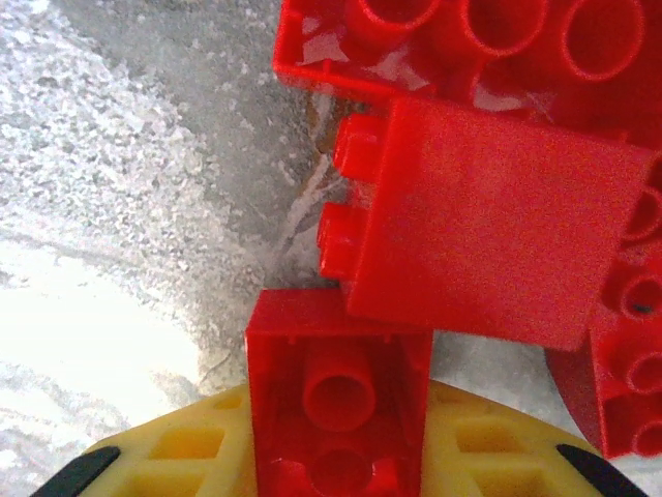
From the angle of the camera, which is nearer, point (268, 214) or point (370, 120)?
point (370, 120)

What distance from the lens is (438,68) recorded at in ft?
0.22

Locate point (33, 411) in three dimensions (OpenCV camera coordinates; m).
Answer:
(-0.071, 0.039, 0.095)

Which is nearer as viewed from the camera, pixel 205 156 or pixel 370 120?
pixel 370 120

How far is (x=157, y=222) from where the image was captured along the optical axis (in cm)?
8.5

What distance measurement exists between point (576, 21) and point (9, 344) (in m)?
0.13

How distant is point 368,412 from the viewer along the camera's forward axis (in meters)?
0.07

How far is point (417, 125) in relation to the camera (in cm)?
5.3

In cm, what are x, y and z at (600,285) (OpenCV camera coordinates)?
(4.1, 0.6, 6.1)

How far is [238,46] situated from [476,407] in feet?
0.27

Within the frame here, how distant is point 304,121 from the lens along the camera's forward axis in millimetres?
82

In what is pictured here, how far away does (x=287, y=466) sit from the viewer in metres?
0.07

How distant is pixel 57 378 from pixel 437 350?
9.0 cm

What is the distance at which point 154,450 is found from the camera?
63 millimetres

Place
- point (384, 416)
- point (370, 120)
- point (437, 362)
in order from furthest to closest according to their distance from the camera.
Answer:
1. point (437, 362)
2. point (384, 416)
3. point (370, 120)

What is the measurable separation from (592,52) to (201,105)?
0.225 ft

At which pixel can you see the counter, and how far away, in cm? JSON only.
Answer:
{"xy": [125, 155], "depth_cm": 8.1}

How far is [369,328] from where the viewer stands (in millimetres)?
68

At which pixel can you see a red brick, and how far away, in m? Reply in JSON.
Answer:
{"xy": [340, 388], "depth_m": 0.076}
